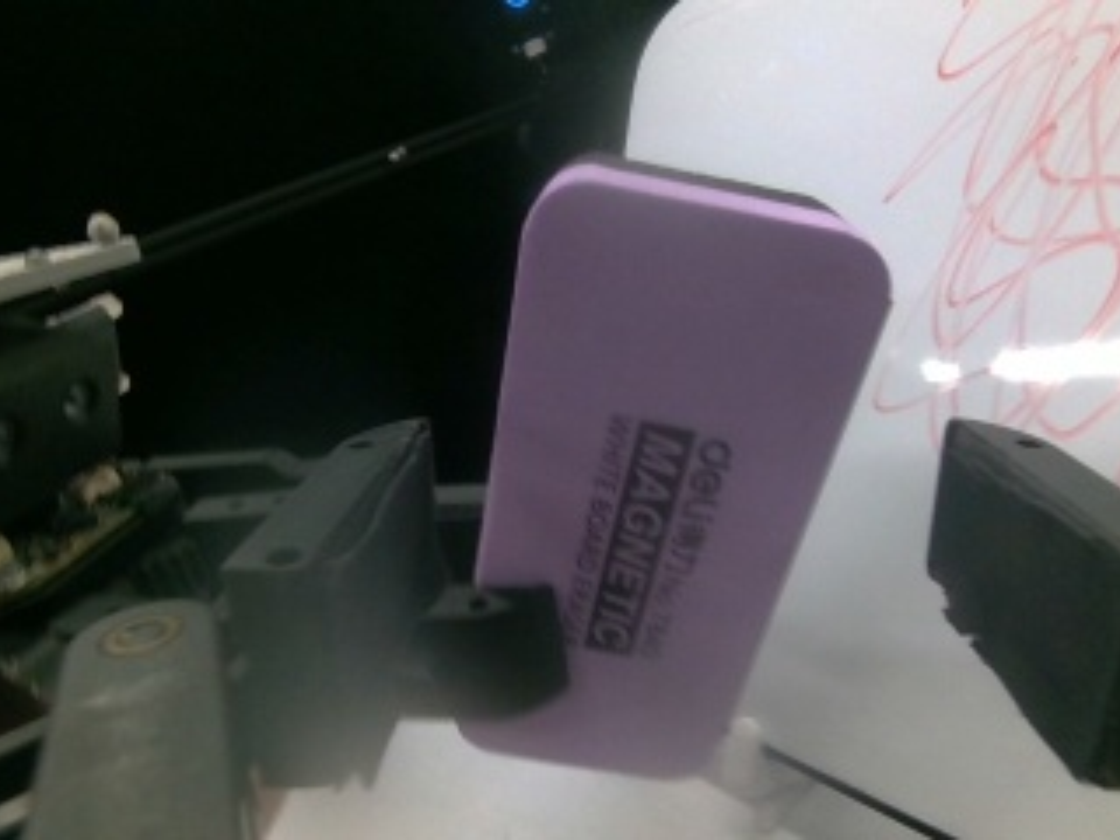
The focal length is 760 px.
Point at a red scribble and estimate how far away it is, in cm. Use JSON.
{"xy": [1055, 211], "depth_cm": 18.8}
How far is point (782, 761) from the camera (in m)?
0.223
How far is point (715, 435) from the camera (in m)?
0.109
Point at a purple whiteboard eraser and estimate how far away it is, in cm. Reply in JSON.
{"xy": [701, 288], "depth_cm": 10.1}
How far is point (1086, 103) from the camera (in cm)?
18.6
